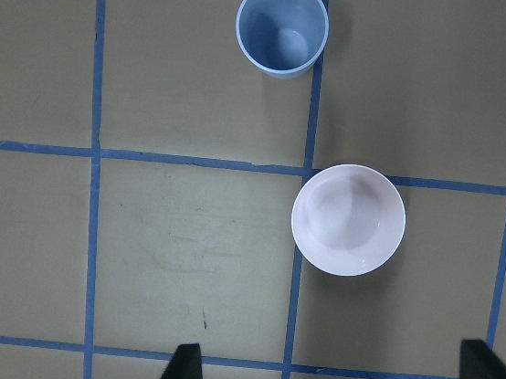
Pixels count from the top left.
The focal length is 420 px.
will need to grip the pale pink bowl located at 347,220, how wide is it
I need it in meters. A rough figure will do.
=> 0.12m.
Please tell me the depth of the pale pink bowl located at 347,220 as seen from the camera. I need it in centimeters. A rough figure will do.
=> 49cm.
